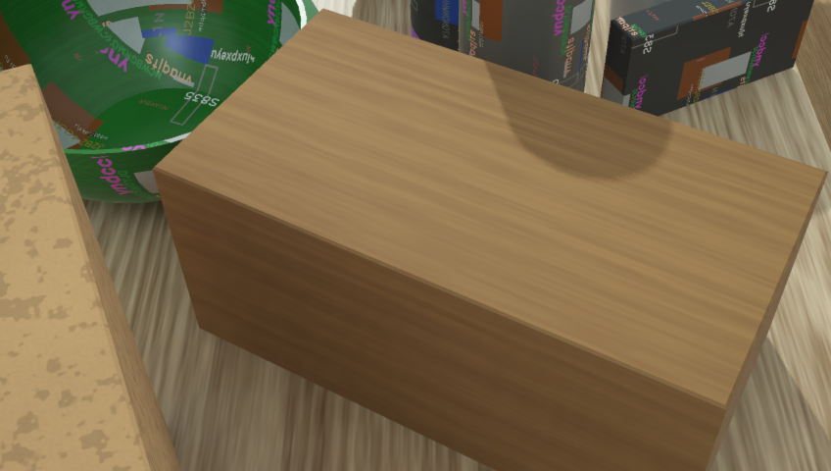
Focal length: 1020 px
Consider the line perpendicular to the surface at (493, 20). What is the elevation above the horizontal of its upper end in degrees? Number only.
0

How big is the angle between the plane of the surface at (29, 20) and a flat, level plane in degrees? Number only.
74

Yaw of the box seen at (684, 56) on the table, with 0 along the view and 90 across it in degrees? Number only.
66

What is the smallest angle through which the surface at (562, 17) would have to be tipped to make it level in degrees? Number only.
90

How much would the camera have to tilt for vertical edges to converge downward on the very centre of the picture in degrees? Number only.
43

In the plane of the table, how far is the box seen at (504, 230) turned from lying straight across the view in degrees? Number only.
30

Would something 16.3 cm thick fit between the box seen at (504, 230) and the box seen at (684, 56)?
no

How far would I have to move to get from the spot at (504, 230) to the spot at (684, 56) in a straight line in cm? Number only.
18.8

